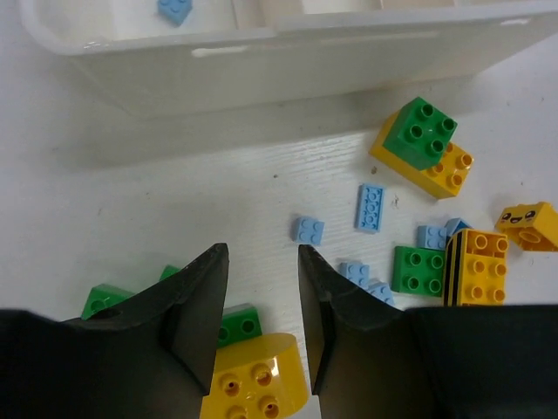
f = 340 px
If x-coordinates increased from the right edge toward the left edge, would the small blue brick at (308, 230) have a higher x-coordinate than the legos?
=> yes
If the small blue brick at (308, 230) is pushed straight away from the legos, which way does the small blue brick at (308, 230) slide in the image, right or left?
=> left
